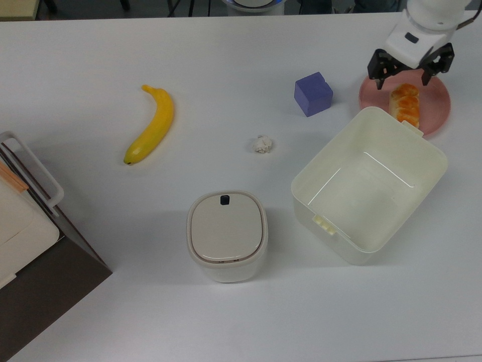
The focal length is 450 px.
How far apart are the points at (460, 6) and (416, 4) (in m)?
0.066
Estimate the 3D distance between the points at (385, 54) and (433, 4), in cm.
16.9
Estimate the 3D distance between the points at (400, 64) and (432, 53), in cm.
7.4
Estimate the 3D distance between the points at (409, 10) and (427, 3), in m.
0.049
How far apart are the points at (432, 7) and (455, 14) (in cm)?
4.2
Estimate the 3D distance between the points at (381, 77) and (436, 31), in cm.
17.8
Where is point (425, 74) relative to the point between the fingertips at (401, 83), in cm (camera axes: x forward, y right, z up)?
-1.6, 4.3, 1.3
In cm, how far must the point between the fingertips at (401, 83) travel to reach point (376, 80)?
6.3
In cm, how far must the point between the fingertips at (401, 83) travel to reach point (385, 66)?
6.7
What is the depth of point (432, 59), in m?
0.782
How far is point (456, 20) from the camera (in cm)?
68.2
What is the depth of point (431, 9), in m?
0.659
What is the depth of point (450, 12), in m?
0.658
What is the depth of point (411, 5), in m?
0.692
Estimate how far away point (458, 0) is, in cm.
63.2
